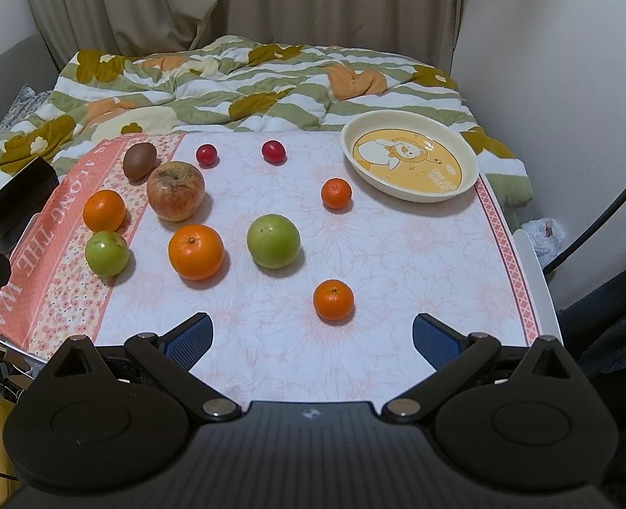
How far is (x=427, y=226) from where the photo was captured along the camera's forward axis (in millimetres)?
363

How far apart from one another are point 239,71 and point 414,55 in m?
0.918

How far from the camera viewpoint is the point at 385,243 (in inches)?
13.69

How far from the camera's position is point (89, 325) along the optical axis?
274mm

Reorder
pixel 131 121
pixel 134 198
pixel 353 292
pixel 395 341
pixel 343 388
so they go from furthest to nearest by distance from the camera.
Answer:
1. pixel 131 121
2. pixel 134 198
3. pixel 353 292
4. pixel 395 341
5. pixel 343 388

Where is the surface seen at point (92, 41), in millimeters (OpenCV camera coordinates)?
(-1136, -1082, 1028)

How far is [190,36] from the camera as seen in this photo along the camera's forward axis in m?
1.155

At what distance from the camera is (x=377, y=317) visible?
0.296 meters

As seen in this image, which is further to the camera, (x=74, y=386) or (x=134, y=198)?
(x=134, y=198)

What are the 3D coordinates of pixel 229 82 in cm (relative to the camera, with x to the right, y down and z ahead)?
(-29.1, -59.4, 95.2)

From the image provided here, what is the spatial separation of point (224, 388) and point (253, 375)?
1.15 inches

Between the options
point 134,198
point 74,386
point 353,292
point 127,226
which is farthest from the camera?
point 134,198

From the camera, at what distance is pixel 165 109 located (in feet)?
2.582

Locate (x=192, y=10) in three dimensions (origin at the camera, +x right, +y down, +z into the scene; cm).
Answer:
(-52.7, -105.6, 98.9)

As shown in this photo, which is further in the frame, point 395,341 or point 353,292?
point 353,292

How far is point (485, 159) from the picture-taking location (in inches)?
23.26

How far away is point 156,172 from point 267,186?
0.468 feet

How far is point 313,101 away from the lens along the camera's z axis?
0.816 metres

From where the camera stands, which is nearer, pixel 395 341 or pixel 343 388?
pixel 343 388

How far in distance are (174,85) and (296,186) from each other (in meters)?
0.856

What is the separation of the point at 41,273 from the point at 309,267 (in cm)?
35.9

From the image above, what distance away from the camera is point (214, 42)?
1.156 m

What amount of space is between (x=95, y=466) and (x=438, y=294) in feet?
1.062
